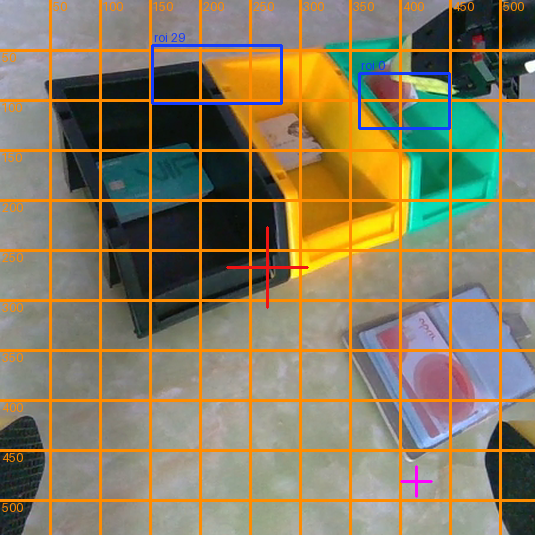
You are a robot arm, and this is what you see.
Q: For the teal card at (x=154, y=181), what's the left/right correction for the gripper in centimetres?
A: 9.3 to the left
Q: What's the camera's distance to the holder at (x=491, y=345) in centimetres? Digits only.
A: 39.2
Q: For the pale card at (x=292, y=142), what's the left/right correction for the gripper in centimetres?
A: 2.2 to the right
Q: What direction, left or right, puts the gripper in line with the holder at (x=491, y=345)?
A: right
